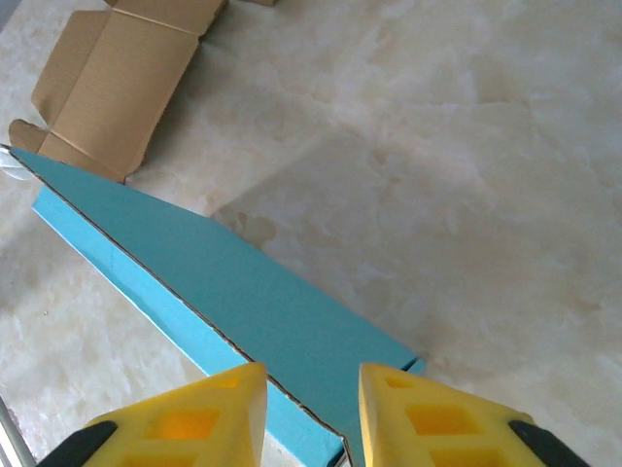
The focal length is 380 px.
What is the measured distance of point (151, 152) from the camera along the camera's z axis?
360mm

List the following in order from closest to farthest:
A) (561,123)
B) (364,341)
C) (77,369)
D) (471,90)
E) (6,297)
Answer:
(364,341) → (561,123) → (471,90) → (77,369) → (6,297)

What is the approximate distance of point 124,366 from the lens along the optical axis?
0.316m

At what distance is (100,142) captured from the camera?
15.13 inches

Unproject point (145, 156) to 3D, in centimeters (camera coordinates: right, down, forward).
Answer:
(-15.7, -7.7, 36.1)

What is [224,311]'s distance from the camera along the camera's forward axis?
151 millimetres

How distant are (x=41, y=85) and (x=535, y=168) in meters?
0.509

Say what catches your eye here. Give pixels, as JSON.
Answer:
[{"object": "blue box", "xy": [243, 302]}]

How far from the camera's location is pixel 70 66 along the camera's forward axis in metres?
0.427

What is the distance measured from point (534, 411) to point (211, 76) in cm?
35.6

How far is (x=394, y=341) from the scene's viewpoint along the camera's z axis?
9.34 inches

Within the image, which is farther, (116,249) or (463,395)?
(116,249)

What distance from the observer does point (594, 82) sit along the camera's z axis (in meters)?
0.232

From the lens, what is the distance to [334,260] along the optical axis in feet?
0.883

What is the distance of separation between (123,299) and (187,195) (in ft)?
0.349

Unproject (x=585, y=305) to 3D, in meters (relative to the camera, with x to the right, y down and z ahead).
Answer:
(0.152, 0.038, 0.209)

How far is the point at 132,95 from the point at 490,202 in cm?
34.3

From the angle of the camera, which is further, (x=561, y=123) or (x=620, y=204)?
(x=561, y=123)
